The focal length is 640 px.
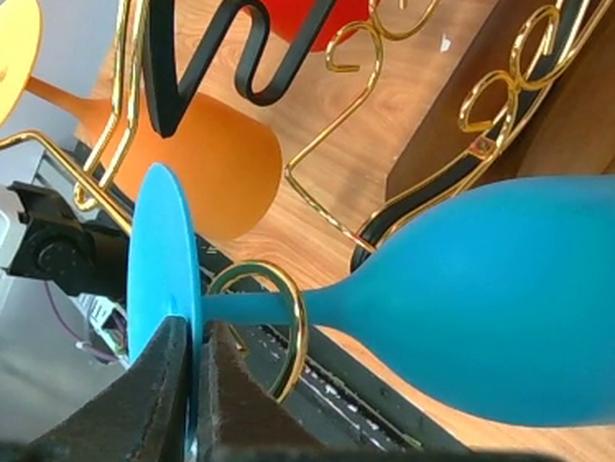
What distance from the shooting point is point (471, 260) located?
15.8 centimetres

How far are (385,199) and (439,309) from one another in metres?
0.310

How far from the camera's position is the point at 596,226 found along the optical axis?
0.163 meters

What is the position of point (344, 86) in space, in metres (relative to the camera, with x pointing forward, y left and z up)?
(0.527, -0.028, 0.116)

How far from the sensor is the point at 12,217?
0.513 m

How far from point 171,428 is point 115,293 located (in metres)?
0.563

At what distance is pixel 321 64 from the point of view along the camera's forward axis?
549mm

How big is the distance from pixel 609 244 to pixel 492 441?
0.263m

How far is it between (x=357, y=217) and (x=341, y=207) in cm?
1.8

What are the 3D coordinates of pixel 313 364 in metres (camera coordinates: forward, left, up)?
(0.488, -0.003, -0.101)

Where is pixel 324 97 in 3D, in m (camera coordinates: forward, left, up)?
(0.539, -0.013, 0.110)

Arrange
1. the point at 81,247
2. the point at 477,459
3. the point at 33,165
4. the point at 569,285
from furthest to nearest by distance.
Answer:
the point at 33,165 → the point at 81,247 → the point at 569,285 → the point at 477,459

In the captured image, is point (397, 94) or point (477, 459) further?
point (397, 94)

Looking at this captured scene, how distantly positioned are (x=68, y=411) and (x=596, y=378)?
25.67 inches

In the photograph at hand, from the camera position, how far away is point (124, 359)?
639mm

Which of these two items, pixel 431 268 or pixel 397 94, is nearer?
pixel 431 268

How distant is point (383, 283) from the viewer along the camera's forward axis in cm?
16.3

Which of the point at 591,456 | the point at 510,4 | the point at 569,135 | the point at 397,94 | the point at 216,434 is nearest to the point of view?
the point at 216,434

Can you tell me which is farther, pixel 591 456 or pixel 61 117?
pixel 61 117

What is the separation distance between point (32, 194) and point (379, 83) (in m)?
0.321

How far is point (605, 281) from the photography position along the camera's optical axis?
0.158 meters

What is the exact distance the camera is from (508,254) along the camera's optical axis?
158mm

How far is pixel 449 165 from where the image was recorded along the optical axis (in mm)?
391
